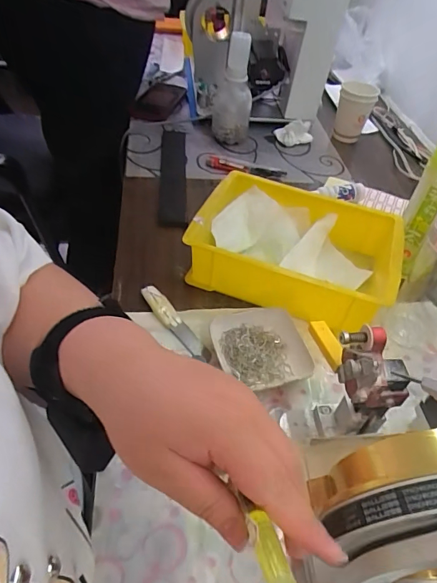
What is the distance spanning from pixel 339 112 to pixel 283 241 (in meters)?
0.400

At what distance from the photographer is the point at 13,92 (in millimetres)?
1100

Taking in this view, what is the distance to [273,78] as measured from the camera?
79.6 centimetres

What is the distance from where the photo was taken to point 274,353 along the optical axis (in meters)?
0.455

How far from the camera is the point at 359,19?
1.021 m

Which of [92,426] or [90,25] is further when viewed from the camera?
[90,25]

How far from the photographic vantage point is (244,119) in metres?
0.744

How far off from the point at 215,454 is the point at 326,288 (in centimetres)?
29.0

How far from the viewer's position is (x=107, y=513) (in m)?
0.336

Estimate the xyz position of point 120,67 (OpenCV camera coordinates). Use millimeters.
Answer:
(-172, -396, 734)

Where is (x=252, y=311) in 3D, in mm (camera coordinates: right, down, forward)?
(40, 23, 489)

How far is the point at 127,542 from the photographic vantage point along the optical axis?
12.78 inches

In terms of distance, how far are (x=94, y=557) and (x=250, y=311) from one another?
283mm

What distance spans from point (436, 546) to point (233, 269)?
34.1 centimetres

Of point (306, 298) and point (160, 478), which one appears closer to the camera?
point (160, 478)

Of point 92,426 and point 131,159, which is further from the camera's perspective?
point 131,159

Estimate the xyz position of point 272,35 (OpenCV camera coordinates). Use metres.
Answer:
(0.104, -0.491, 0.798)

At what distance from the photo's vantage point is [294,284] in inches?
18.08

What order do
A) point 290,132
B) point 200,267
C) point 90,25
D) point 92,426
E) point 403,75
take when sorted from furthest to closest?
point 403,75 > point 290,132 > point 90,25 > point 200,267 > point 92,426

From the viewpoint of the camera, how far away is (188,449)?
195 mm

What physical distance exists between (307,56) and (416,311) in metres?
0.567

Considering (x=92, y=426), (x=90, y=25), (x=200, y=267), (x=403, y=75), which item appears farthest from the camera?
(x=403, y=75)

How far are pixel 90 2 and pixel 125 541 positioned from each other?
0.739 meters
